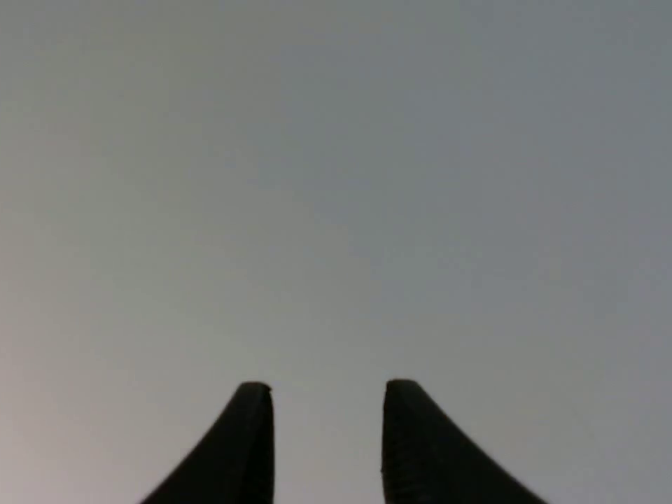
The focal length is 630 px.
Question: what depth is pixel (9,235) at
Answer in m.
Answer: About 0.412 metres.

Question: Quick one: depth of pixel (588,293)? Answer in m.
Answer: About 0.435 metres.

Question: How far into the scene is pixel (362,178), counting from the camera? Answer in m.
Answer: About 0.421 metres.

Question: Give me the range from the camera to pixel (461,264). Answer in m.
Answer: About 0.428 metres.

